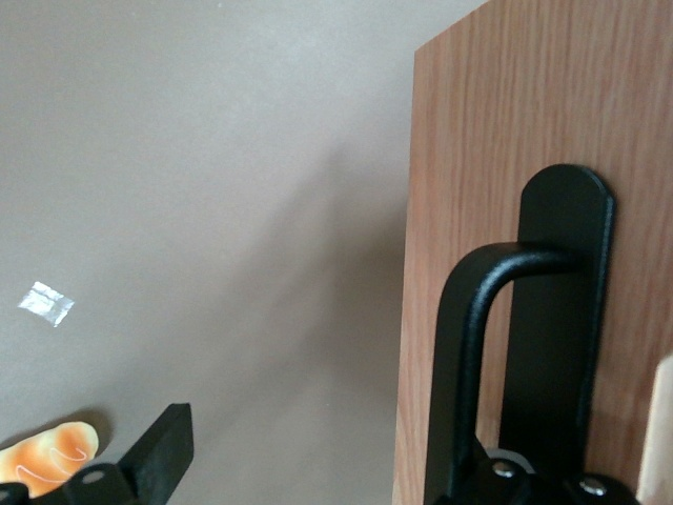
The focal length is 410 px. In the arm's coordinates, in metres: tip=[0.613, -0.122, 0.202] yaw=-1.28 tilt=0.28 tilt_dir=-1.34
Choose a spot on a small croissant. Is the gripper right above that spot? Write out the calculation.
Small croissant: pixel (43, 460)
Going straight down, the gripper lands at: (261, 280)
Offset right in the image ≈ -0.171 m
Offset up in the image ≈ -0.123 m
Image right, in the arm's axes = (cos(yaw), sin(yaw)) = (cos(-1.28), sin(-1.28)) = (0.287, -0.958)
Image up, in the arm's axes = (-sin(yaw), cos(yaw)) = (0.958, 0.287)
Move = offset right × image right + offset up × image up = -0.171 × (0.287, -0.958) + (-0.123) × (0.958, 0.287) = (-0.167, 0.129) m
New position = tip + move = (0.613, -0.122) + (-0.167, 0.129) = (0.446, 0.007) m
Length of the move = √((-0.167)² + 0.129²) = 0.211 m
Lined up (within 0.02 m)? 0.211 ≥ 0.02, so no
